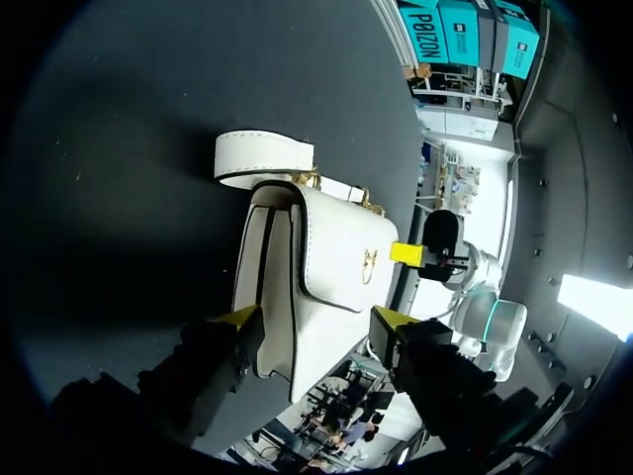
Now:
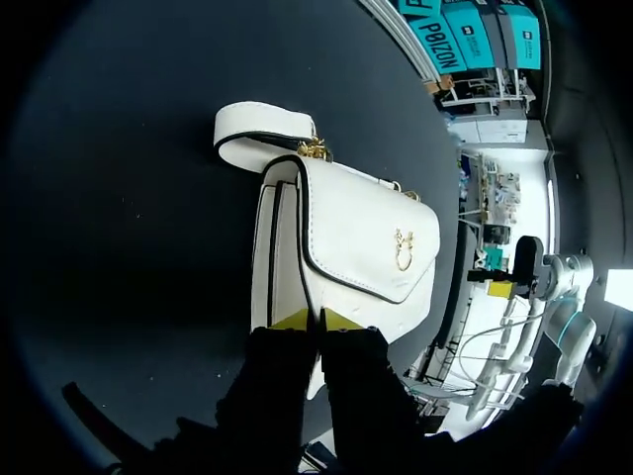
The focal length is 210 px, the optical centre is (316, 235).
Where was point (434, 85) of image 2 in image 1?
[410, 71]
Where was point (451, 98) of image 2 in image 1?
[424, 87]
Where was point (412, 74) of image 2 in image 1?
[393, 56]
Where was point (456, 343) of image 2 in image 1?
hidden
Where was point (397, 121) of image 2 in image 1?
[369, 96]
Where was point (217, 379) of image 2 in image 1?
hidden
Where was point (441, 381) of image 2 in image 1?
hidden
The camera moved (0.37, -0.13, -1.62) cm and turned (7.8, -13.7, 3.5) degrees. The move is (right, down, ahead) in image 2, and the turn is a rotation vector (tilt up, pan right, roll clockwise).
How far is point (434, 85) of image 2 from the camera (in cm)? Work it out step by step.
Match in image 1: (410, 71)
Lens distortion: too large to triangulate
Depth ~ 68.7 cm
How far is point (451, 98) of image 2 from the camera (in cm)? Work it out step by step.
Match in image 1: (424, 87)
Lens distortion: too large to triangulate
Depth ~ 236.1 cm
